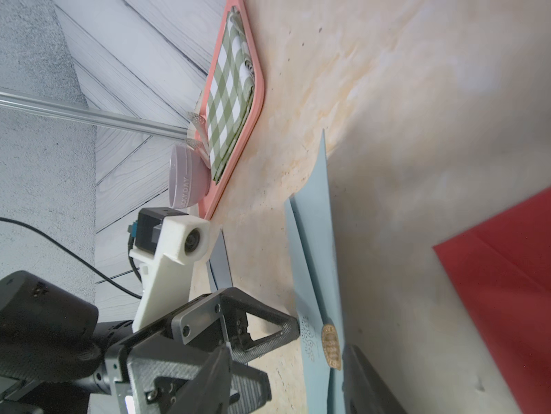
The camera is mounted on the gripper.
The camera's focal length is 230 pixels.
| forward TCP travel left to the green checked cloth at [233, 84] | 281 mm |
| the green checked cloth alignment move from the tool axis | left by 73 mm and up by 100 mm |
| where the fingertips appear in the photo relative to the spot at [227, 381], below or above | above |
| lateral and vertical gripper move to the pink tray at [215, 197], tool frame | left by 119 mm and down by 49 mm |
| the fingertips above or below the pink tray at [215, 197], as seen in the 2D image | below |
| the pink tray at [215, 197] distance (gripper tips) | 313 mm |
